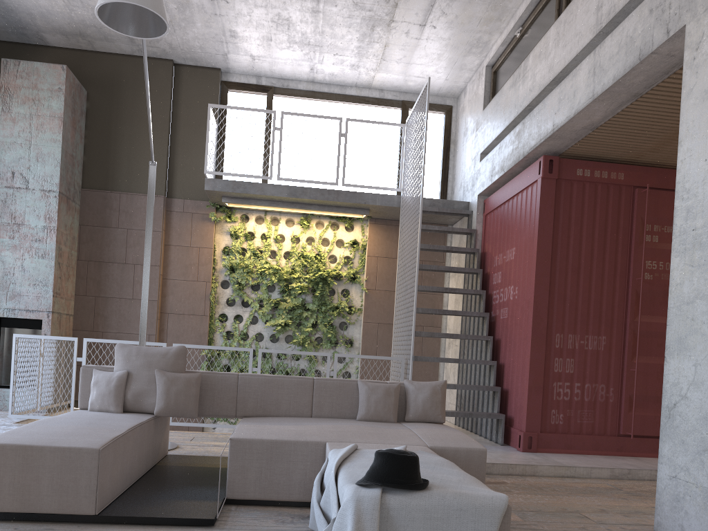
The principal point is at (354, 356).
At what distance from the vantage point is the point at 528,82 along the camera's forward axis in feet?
21.5

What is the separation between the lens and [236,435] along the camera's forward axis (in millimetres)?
3933

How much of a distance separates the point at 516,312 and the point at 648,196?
1.76 m

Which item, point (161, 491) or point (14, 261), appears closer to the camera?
point (161, 491)

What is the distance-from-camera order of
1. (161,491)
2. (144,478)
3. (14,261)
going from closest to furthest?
(161,491) → (144,478) → (14,261)

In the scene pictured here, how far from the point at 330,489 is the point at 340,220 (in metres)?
6.92

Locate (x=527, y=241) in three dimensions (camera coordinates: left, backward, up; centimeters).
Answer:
(-190, -662, 126)

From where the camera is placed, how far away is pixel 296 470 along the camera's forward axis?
153 inches

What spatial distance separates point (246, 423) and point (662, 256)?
15.7ft

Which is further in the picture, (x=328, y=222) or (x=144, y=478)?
(x=328, y=222)

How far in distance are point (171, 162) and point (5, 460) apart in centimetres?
671

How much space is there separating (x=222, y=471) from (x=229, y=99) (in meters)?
6.60

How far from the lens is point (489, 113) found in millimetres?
7859

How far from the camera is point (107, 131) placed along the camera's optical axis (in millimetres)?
8712

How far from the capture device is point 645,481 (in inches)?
221

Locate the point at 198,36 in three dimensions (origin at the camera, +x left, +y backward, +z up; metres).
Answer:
(2.08, -8.12, 4.28)

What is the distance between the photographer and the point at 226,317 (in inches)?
368

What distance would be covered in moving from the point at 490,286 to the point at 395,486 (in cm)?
576

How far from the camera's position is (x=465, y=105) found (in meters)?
9.05

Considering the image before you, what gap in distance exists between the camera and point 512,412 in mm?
6761

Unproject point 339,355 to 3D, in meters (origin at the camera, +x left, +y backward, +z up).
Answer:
(0.17, -7.13, 0.01)

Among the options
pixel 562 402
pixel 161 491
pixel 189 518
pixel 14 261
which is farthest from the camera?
pixel 14 261

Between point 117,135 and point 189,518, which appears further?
point 117,135
